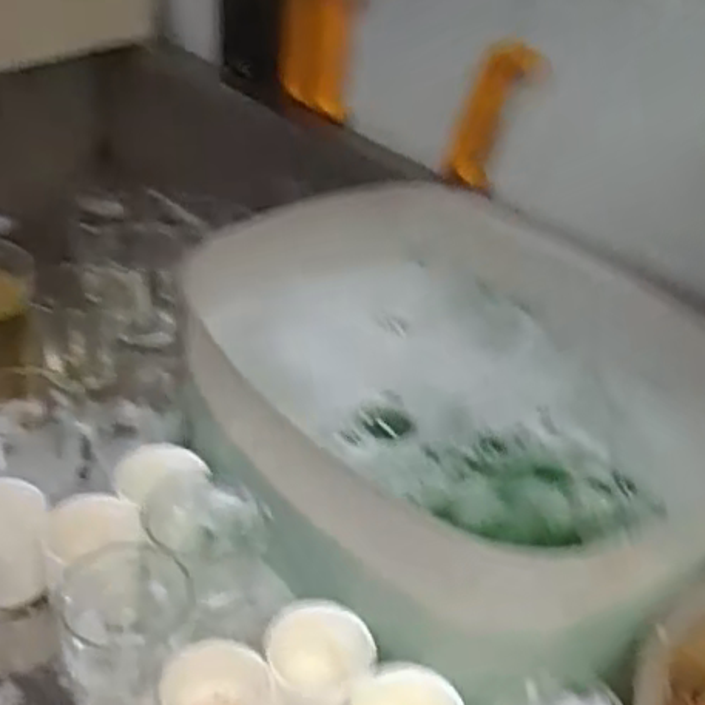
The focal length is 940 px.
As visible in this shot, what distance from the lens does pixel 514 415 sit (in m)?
0.671

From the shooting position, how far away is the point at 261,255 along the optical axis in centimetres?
75.0

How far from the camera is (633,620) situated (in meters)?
0.568

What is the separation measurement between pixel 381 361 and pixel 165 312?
12.18 inches

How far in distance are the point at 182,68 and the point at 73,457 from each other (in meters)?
0.467

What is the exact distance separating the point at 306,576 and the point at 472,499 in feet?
0.464

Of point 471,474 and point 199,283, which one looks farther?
point 199,283

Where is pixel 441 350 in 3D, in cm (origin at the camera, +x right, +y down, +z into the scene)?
(6.6, -0.1, 69.9)

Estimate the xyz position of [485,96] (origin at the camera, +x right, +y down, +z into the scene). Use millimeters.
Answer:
(102, -197, 740)

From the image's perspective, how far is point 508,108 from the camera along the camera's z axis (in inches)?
29.36

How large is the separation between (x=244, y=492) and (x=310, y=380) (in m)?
0.098

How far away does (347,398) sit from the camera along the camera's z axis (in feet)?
2.200

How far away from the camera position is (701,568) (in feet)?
1.910

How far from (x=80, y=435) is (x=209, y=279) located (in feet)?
0.514

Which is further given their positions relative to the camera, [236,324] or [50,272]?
[50,272]

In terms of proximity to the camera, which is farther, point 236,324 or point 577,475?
point 236,324

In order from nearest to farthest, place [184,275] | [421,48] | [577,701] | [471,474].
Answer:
[577,701] < [471,474] < [184,275] < [421,48]

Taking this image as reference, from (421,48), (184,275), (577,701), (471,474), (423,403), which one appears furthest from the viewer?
(421,48)

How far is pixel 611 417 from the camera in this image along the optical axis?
2.144 ft

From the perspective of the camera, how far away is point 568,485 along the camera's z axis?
23.63 inches

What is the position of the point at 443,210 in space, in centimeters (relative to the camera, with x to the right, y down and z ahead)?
(7.3, -11.4, 76.6)

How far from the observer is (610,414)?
65.5 centimetres

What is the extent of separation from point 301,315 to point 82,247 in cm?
29.0
